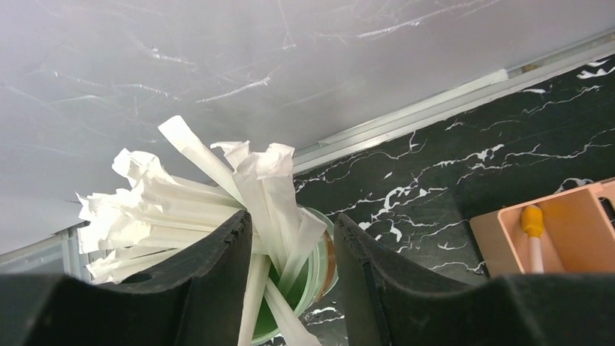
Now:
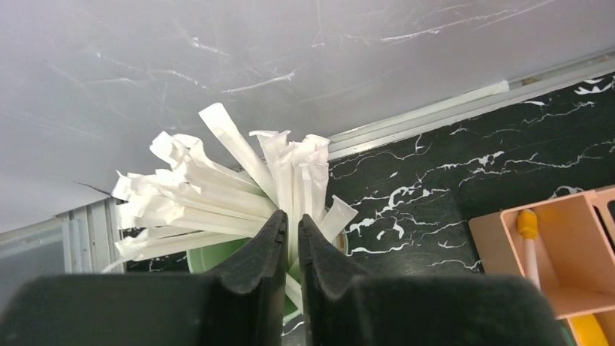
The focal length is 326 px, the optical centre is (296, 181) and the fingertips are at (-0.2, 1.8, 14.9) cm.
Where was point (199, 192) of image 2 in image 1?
[161, 210]
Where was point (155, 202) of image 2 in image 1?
[119, 222]
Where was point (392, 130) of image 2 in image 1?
[386, 129]
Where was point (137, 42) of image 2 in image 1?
[94, 58]
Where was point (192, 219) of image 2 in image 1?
[161, 238]
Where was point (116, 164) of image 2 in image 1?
[102, 181]
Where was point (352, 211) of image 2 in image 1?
[318, 221]
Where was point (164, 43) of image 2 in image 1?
[122, 57]
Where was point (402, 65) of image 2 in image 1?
[387, 61]
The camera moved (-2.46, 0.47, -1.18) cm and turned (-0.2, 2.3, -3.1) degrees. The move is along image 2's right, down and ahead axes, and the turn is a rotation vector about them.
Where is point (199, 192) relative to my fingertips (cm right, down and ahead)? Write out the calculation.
Same point in image 1: (161, 210)
Lens distortion: small
Without the rotation = (161, 210) rotated by (0.2, -2.3, 3.1) degrees = (144, 202)
Parallax in x = 144 − 199 = -55 px
Pixels from centre = 144 − 296 = -152 px
Depth = (focal length × move right − pixels from centre × move ahead) ÷ parallax = (326 × (-2.46) − (-152) × (-1.18)) ÷ (-55) = (-801.96 − 179.36) ÷ (-55) = -981.32 ÷ (-55) = 17.8 cm
Right of the camera = (x − centre x) × depth ÷ focal length = (199 − 296) × 17.8 ÷ 326 = -5.3 cm
Down from the camera = (y − centre y) × depth ÷ focal length = (192 − 181) × 17.8 ÷ 326 = 0.6 cm
Offset = (right, down, depth) − fingertips = (-5.3, 0.6, 17.8) − (-0.2, 1.8, 14.9) = (-5.1, -1.2, 2.9) cm
Would closing now pinch that exact spot? no
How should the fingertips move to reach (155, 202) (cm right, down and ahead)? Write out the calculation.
Same point in image 1: (119, 222)
Lens distortion: small
Without the rotation = (119, 222) rotated by (0.2, -2.3, 3.1) degrees = (100, 212)
Parallax in x = 100 − 155 = -55 px
Pixels from centre = 100 − 296 = -196 px
Depth = (focal length × move right − pixels from centre × move ahead) ÷ parallax = (326 × (-2.46) − (-196) × (-1.18)) ÷ (-55) = (-801.96 − 231.28) ÷ (-55) = -1033.24 ÷ (-55) = 18.8 cm
Right of the camera = (x − centre x) × depth ÷ focal length = (155 − 296) × 18.8 ÷ 326 = -8.1 cm
Down from the camera = (y − centre y) × depth ÷ focal length = (202 − 181) × 18.8 ÷ 326 = 1.2 cm
Offset = (right, down, depth) − fingertips = (-8.1, 1.2, 18.8) − (-0.2, 1.8, 14.9) = (-7.9, -0.6, 3.9) cm
Would closing now pinch that exact spot? no
